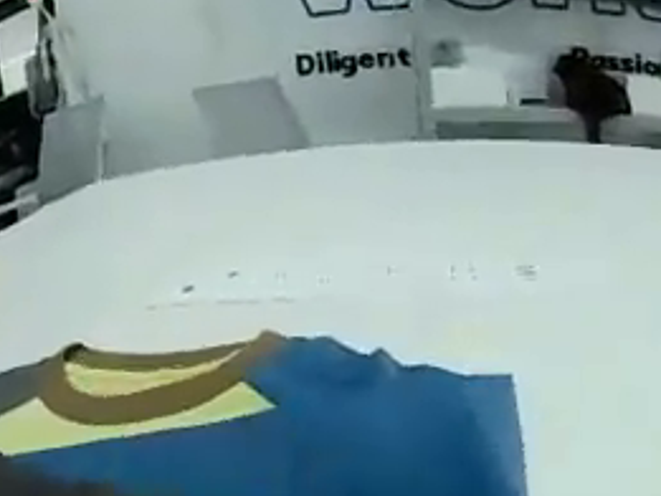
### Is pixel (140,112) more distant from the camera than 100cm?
yes

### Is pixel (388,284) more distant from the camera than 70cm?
no

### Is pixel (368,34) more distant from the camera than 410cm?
no

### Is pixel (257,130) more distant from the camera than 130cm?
yes

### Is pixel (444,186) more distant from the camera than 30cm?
yes

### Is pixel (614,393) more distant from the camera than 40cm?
no

